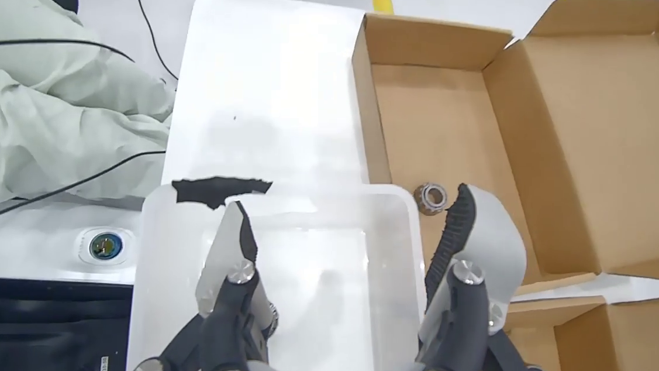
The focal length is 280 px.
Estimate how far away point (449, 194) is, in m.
0.34
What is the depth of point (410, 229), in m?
0.22
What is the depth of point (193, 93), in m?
0.32
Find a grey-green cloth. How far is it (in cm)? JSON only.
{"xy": [52, 96], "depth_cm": 42.8}
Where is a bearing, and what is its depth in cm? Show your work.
Location: (430, 197)
Edge pixels: (425, 183), (437, 213)
Apparent size = sqrt((437 - 425)^2 + (213 - 183)^2) = 32 px
True size: about 3.6 cm
Distance = focal length * true size / apparent size = 280 * 3.6 / 32 = 31.5 cm
